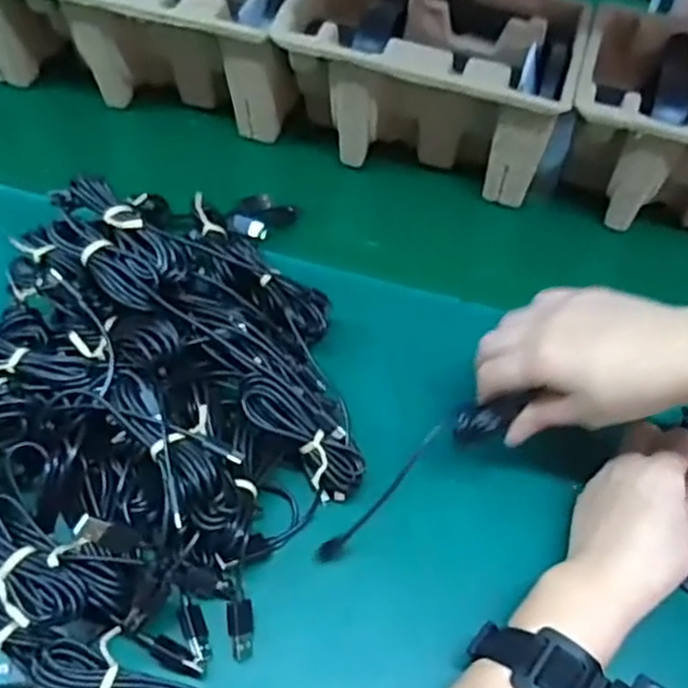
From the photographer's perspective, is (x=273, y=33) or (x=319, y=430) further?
(x=273, y=33)

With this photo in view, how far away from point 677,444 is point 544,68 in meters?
0.311

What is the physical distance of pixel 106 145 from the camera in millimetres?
727

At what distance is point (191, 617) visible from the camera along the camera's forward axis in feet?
1.277

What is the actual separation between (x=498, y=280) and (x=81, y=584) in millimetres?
424

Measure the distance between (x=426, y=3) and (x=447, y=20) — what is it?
0.021 meters

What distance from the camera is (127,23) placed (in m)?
0.608

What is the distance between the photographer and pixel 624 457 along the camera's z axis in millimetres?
401

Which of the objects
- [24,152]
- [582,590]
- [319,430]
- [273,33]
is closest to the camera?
[582,590]

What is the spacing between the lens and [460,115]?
0.573m

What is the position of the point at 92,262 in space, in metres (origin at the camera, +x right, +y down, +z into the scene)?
(-0.147, -0.045, 0.441)

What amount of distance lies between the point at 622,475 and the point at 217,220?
33.5 cm

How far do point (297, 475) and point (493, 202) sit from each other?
303 mm

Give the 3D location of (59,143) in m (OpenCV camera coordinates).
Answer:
(-0.271, -0.188, 0.731)

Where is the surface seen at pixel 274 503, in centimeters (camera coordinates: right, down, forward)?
(-4.1, 10.1, 43.5)

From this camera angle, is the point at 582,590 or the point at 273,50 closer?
the point at 582,590

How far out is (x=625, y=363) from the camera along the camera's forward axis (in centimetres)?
35.3

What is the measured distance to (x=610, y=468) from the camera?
0.406m

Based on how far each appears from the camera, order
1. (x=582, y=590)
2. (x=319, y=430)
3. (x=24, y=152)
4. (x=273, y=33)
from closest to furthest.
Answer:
1. (x=582, y=590)
2. (x=319, y=430)
3. (x=273, y=33)
4. (x=24, y=152)

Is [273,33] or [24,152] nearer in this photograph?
[273,33]

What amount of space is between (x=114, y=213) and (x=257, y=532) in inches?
8.29

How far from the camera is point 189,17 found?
1.869 ft

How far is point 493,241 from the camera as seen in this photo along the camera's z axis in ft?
2.049
